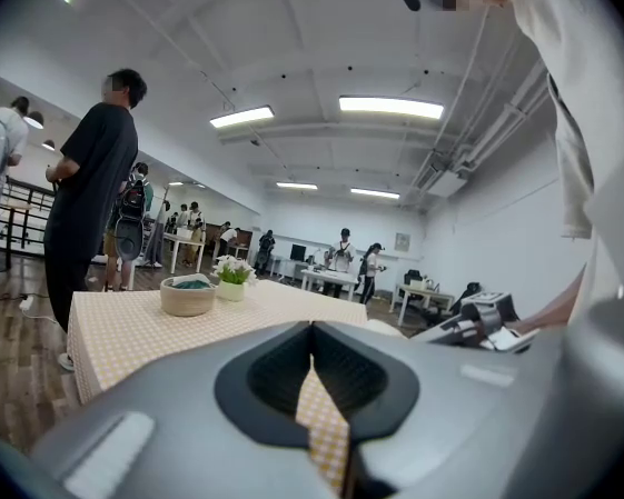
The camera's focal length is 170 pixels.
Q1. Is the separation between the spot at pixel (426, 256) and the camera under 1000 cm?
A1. Yes

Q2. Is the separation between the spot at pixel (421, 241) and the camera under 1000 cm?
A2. Yes

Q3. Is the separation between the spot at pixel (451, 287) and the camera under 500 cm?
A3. Yes

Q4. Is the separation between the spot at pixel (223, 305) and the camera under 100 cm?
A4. Yes

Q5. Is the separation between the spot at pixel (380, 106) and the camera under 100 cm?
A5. No

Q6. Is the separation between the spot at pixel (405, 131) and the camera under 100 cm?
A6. No

